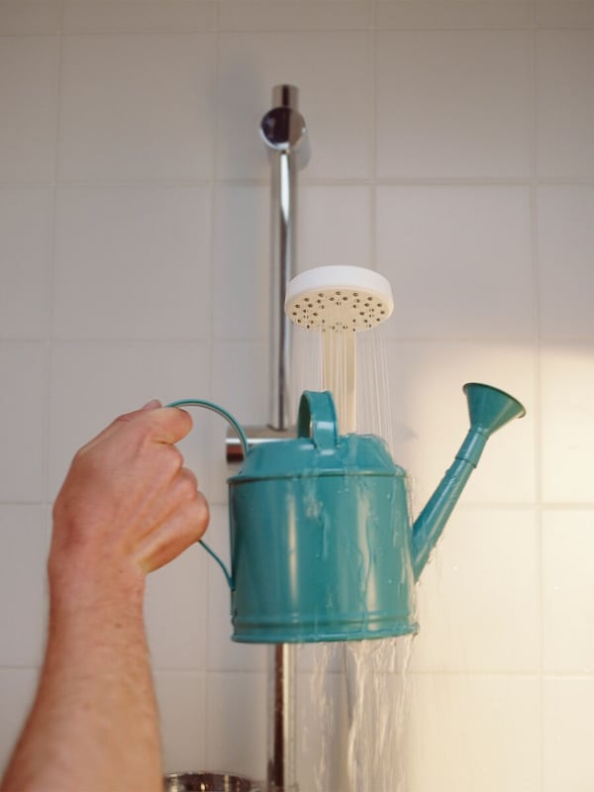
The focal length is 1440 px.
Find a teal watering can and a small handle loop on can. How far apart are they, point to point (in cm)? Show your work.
Teal watering can: at (337, 526), depth: about 119.3 cm
Small handle loop on can: at (318, 419), depth: about 122.3 cm
Gap across the image: about 9.0 cm
Depth gap = 122.3 - 119.3 = 3.0 cm
Total distance = sqrt(gap across the image^2 + depth gap^2) = sqrt(9.0^2 + 3.0^2) = 9.5 cm
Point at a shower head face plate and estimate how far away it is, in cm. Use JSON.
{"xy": [339, 299], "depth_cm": 136.3}
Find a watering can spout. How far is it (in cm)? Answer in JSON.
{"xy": [461, 467], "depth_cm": 135.6}
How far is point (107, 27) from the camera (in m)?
1.928
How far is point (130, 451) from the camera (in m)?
1.199
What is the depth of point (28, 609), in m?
1.811
